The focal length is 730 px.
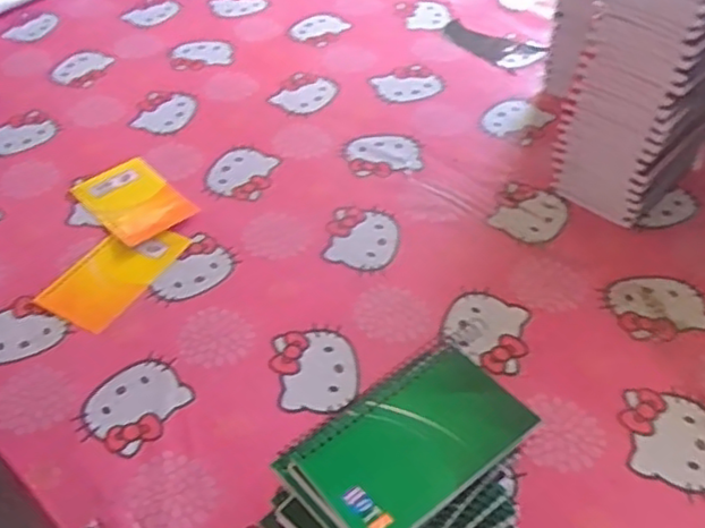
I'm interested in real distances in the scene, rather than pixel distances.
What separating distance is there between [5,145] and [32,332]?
1.003 feet

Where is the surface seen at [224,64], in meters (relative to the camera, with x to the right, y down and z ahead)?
(-0.169, -0.265, 0.966)

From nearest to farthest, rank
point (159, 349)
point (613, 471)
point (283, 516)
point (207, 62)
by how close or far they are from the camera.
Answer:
point (283, 516)
point (613, 471)
point (159, 349)
point (207, 62)

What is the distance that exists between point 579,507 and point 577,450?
4.6cm

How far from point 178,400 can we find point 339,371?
0.131m

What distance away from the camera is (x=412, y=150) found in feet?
2.621

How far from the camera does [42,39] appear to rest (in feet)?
3.380

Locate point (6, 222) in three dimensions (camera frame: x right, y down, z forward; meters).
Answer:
(-0.355, -0.042, 0.748)

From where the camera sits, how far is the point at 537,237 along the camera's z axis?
701mm

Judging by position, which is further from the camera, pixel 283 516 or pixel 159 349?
pixel 159 349

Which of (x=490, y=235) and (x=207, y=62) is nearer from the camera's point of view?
(x=490, y=235)

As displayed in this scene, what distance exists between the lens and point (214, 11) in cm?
102.5

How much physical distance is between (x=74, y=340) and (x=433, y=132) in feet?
1.447

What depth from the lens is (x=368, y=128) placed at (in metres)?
0.829

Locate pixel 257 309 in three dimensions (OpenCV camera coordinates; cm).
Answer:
(-8.4, 4.1, 65.0)

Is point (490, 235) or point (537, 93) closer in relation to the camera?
point (490, 235)

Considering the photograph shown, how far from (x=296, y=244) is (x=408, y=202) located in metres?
0.127

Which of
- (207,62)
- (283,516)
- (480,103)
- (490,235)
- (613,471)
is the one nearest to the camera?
(283,516)

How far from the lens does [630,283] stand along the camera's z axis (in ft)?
2.137

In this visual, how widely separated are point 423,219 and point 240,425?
0.281m

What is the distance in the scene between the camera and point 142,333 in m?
0.631

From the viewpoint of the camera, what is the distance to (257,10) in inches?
41.13

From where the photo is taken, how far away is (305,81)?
897mm
